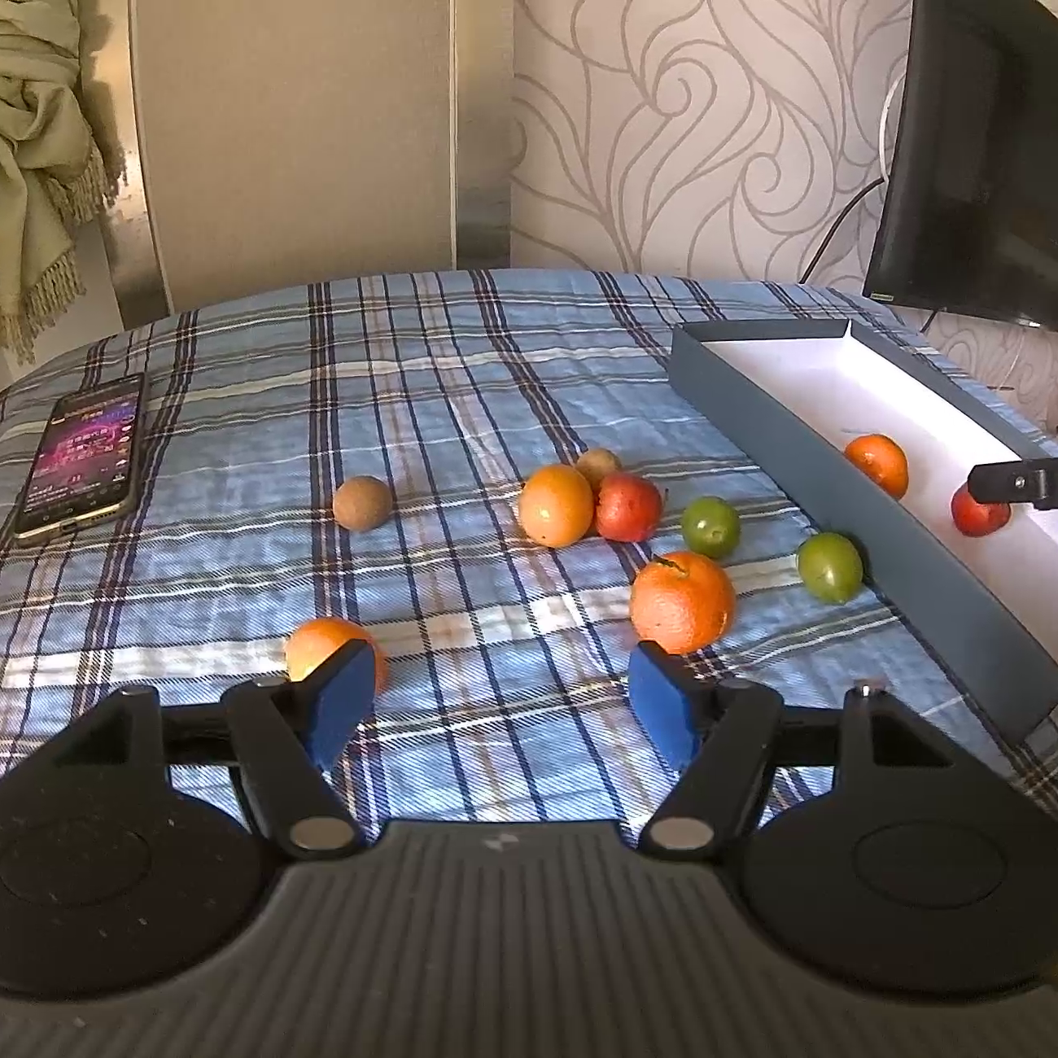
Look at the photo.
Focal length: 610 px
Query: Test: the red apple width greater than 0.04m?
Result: No
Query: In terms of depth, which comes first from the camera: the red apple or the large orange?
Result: the large orange
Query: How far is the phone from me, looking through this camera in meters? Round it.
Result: Around 0.30m.
